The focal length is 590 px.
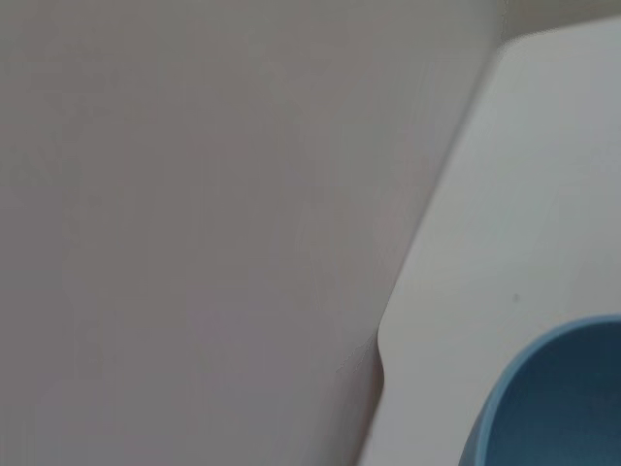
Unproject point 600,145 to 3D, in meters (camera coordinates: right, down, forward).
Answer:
(0.244, -0.075, 0.492)

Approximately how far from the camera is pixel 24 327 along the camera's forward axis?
252 mm

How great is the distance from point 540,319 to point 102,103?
311 millimetres

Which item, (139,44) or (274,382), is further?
(274,382)

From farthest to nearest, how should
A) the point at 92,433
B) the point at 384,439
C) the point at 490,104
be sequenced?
the point at 490,104 > the point at 384,439 > the point at 92,433

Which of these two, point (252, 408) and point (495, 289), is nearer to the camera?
point (252, 408)

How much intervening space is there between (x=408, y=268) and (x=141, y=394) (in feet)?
0.887

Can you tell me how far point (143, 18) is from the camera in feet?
0.947

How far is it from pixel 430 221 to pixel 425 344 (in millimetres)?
129

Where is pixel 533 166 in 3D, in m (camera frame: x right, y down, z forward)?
(0.197, -0.059, 0.512)

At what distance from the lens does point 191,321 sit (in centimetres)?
32.3

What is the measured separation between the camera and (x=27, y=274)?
25.2 centimetres

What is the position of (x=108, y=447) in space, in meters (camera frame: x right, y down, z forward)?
(-0.093, 0.101, 0.284)

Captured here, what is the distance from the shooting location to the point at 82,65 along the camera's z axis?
0.266 metres

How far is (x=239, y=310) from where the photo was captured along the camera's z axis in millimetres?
352

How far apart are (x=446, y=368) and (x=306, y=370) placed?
10.0cm

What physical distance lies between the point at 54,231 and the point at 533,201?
37.1cm

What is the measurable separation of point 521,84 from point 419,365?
32.8 centimetres

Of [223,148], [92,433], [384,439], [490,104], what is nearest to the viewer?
[92,433]

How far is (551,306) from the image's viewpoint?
41.0 centimetres

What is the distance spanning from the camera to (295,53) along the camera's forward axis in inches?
15.06

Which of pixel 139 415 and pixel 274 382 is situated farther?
pixel 274 382

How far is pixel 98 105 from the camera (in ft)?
0.896
